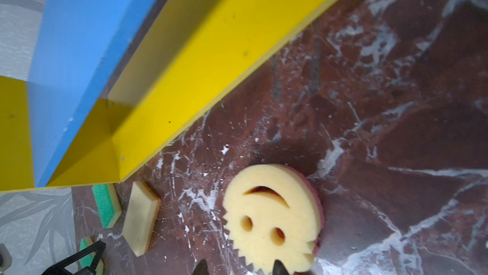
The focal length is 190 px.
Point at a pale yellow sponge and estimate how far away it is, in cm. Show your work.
Location: (143, 206)
Edge pixels: (133, 251), (148, 187)
Span in the image = √((148 − 133)² + (251 − 187)²) = 66 px
Physical span ≈ 12.1 cm
Distance from the camera = focal length × physical span ÷ span in the image = 190 × 12.1 ÷ 66 = 34.8 cm
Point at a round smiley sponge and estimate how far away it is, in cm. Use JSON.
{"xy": [273, 215], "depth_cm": 18.3}
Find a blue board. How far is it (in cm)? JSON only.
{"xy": [92, 18], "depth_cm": 16.5}
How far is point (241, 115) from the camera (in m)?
0.248
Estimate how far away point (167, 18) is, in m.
0.317
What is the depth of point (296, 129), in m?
0.207
